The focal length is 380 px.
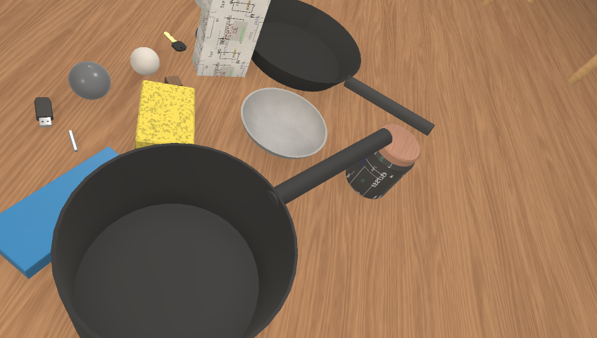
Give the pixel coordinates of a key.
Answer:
(175, 43)

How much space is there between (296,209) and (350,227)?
3.29 inches

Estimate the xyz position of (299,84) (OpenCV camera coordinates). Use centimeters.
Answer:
(0.2, -14.4, 64.8)

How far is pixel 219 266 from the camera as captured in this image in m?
0.433

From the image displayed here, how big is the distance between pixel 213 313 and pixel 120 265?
0.109 metres

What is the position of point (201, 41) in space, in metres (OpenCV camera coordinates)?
(-0.144, -0.189, 0.561)

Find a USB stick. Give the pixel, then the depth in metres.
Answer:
(44, 111), 0.459 metres

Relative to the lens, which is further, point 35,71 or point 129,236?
point 35,71

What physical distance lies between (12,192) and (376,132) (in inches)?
16.05

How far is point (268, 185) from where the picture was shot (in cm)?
38.5

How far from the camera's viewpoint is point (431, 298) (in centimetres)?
52.0

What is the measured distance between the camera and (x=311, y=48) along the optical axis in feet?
2.475

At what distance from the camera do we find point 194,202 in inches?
18.05

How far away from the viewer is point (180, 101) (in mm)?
524

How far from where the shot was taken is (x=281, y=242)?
387 millimetres

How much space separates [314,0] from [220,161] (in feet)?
2.072

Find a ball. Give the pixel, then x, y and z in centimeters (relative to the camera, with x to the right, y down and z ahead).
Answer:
(144, 61), at (-21.7, -15.2, 53.3)

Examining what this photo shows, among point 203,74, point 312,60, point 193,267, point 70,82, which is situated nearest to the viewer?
point 193,267

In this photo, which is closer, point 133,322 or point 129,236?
point 133,322

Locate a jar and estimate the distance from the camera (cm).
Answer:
(384,164), 51.6 cm

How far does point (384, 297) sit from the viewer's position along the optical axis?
493 mm
